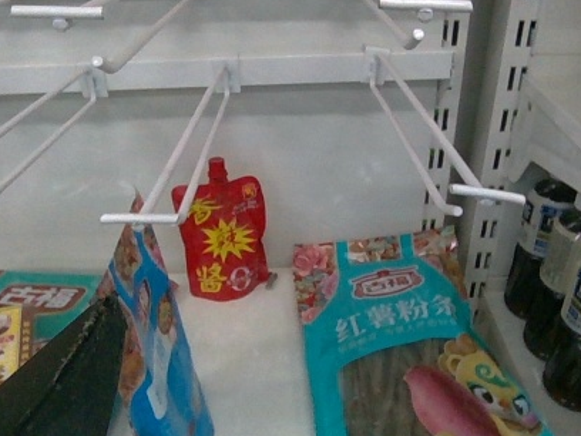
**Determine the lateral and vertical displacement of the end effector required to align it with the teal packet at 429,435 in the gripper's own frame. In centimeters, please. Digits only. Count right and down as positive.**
9.3, 33.0

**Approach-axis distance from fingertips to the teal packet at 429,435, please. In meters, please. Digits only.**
0.219

